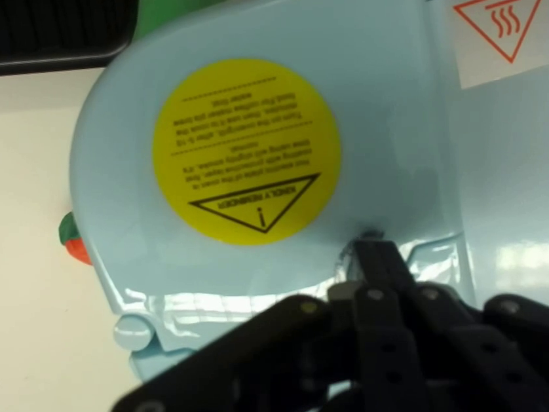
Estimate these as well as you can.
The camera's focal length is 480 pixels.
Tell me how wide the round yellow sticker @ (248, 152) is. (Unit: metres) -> about 0.064 m
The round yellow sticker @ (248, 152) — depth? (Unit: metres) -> about 0.165 m
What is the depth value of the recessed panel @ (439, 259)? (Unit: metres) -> about 0.179 m
